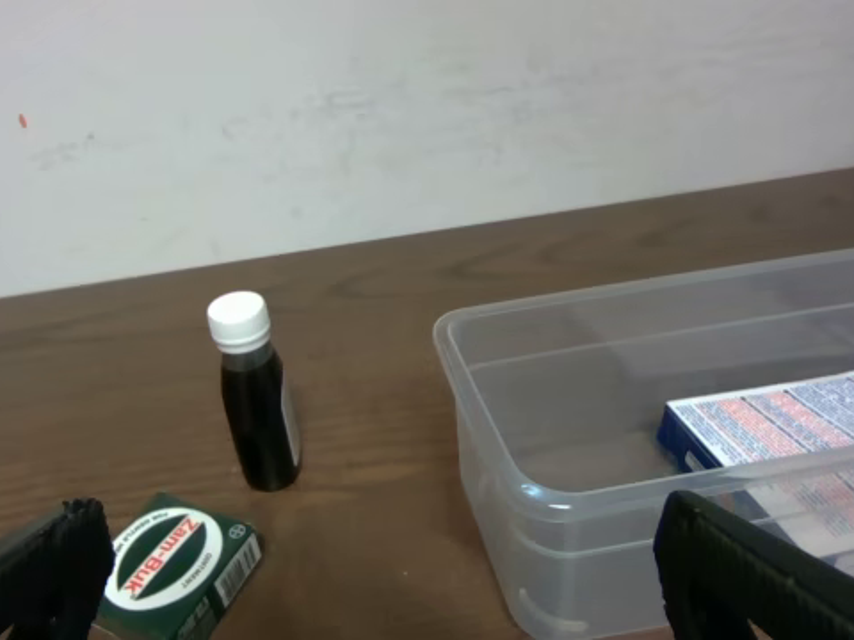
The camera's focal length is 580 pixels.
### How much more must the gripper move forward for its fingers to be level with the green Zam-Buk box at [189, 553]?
13.0 cm

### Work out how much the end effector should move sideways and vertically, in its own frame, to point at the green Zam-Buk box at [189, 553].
8.6 cm to the left, then 15.2 cm down

